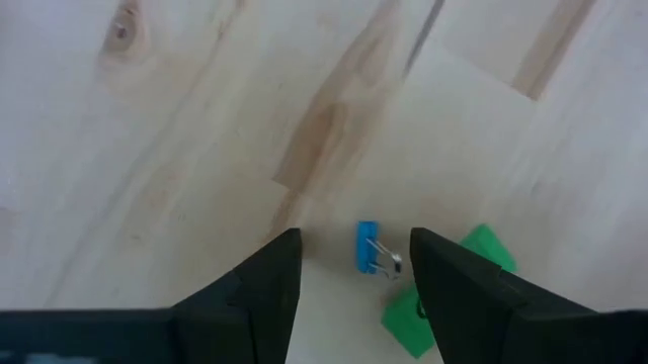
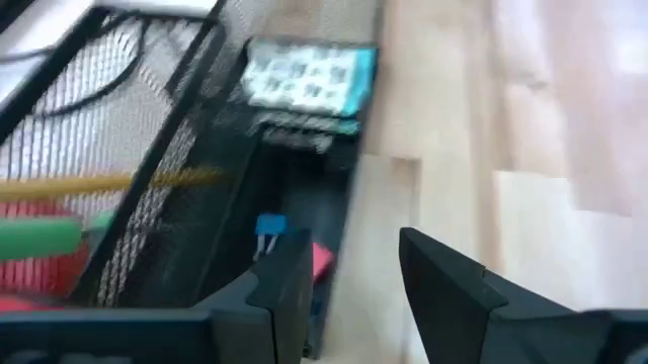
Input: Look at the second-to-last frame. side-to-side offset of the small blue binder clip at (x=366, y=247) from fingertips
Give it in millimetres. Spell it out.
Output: Three millimetres right
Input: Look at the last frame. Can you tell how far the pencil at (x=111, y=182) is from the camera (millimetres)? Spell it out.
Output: One hundred fifteen millimetres
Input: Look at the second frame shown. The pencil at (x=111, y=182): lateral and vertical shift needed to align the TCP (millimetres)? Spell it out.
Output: Eighty-six millimetres left, seventeen millimetres up
